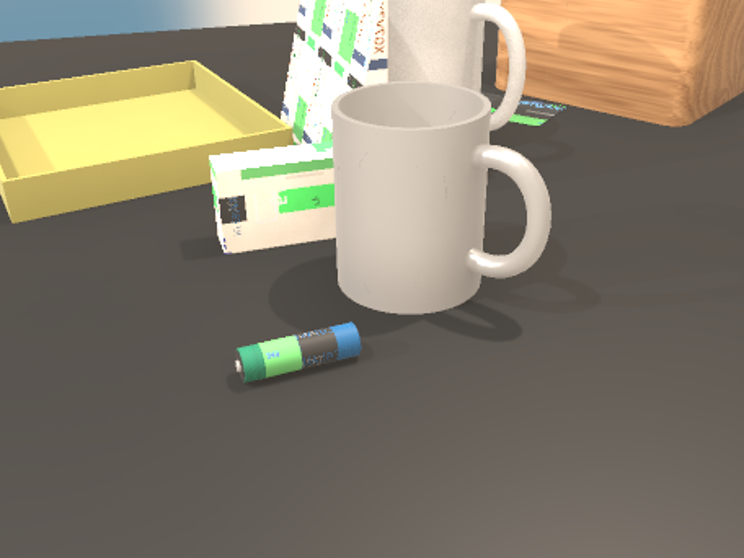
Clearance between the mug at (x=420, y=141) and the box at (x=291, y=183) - 1.9 cm
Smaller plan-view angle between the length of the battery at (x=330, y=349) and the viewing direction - 68 degrees
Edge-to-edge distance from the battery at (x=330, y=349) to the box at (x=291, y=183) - 10.1 cm
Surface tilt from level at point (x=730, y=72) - 90 degrees
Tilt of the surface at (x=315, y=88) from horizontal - 76 degrees
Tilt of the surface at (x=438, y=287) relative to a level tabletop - 90 degrees
